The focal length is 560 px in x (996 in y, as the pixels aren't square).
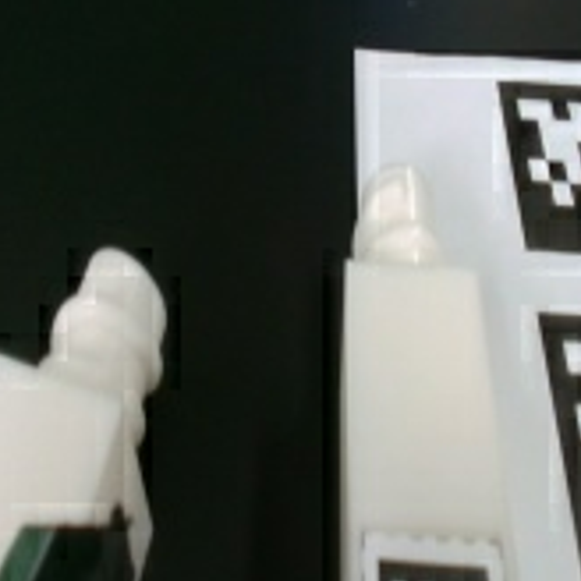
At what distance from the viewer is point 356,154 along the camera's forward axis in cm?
18.8

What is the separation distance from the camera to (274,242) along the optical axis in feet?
0.57

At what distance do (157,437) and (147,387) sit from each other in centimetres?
1.2

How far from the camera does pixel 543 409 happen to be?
0.15 metres

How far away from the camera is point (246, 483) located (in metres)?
0.14

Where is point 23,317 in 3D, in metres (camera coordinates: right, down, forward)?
(-0.075, 0.004, 0.164)

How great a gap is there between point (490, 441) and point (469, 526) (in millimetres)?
12

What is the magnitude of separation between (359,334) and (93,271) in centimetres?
6.6

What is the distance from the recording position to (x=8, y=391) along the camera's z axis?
0.12 metres

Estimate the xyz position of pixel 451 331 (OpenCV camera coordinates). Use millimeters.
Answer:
(35, 5, 119)

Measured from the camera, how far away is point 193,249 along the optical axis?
17.3cm

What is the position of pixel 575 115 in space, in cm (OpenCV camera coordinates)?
(10.2, -3.5, 19.4)

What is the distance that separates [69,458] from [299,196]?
90 mm

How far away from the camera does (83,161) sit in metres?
0.19

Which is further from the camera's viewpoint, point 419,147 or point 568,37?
point 568,37

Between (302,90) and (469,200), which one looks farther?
(302,90)

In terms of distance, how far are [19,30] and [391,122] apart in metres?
0.14

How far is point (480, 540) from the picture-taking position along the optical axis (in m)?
0.10

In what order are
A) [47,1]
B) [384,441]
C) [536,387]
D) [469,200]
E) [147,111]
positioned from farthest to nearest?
[47,1]
[147,111]
[469,200]
[536,387]
[384,441]

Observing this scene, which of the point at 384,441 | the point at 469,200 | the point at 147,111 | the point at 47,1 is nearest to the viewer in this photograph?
the point at 384,441

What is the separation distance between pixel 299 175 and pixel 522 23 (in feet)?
0.33

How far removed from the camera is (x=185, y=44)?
0.701 ft
